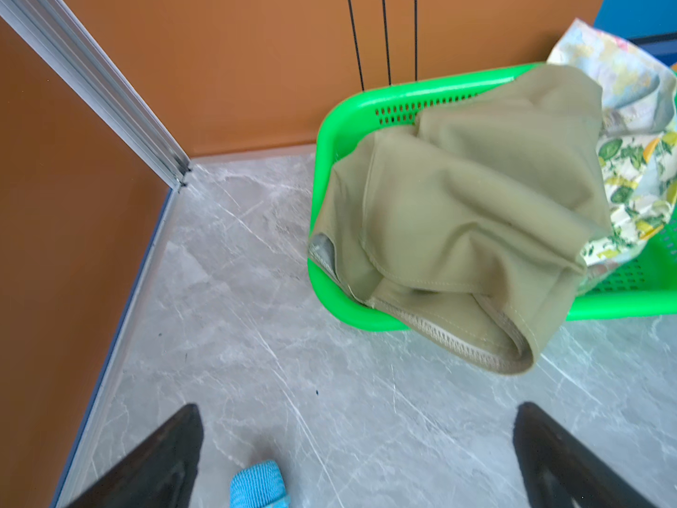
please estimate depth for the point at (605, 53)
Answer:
around 300 mm
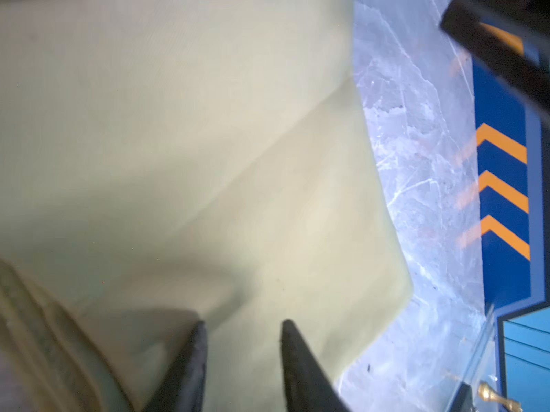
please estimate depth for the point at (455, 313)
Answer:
around 379 mm
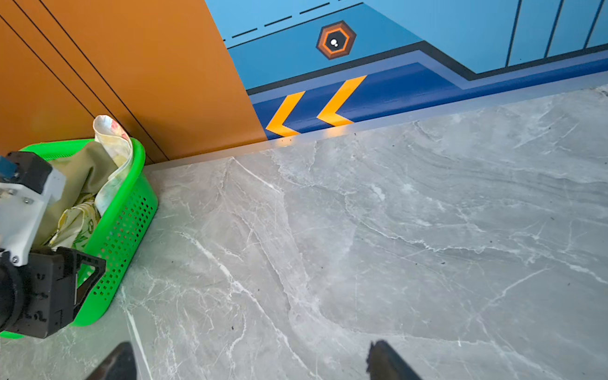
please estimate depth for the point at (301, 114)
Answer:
around 478 mm
